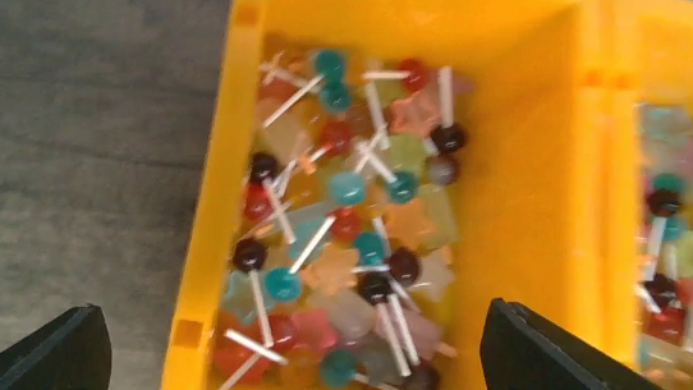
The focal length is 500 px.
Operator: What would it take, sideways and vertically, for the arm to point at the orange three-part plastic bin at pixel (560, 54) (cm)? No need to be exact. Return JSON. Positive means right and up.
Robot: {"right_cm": 9, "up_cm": 3}
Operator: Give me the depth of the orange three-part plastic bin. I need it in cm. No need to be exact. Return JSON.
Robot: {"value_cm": 17}
